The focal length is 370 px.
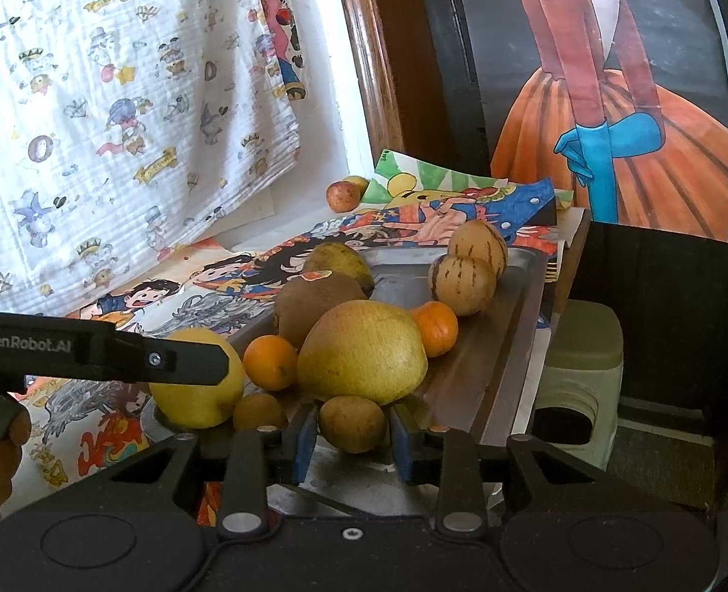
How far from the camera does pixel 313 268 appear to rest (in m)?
0.292

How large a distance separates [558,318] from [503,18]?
2.487ft

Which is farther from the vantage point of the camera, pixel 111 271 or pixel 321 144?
pixel 321 144

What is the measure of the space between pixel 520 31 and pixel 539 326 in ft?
2.479

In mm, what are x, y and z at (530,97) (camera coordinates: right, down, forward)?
(365, -441, 686)

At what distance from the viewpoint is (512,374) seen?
172mm

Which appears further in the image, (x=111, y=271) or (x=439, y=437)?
(x=111, y=271)

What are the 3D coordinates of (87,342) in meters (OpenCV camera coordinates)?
(-0.094, 0.014, 0.102)

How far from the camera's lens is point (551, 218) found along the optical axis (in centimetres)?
36.7

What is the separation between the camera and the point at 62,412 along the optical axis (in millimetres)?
199

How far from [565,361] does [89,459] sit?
0.700 m

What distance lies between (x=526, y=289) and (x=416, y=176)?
49.5 centimetres

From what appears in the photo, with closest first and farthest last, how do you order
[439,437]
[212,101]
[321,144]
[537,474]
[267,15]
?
[537,474]
[439,437]
[212,101]
[267,15]
[321,144]

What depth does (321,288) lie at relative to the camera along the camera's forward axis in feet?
0.791

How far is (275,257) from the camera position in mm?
485

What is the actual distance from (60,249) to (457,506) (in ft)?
1.609

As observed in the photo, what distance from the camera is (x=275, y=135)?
59.4 cm

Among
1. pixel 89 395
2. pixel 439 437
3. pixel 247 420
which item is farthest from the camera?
pixel 89 395

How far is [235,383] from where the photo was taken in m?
0.185

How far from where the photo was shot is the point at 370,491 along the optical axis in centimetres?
13.8

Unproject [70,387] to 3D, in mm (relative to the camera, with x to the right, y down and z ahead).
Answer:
(-243, 71, 234)

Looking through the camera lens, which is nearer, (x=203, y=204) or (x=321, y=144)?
(x=203, y=204)

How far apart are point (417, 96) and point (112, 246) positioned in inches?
25.72
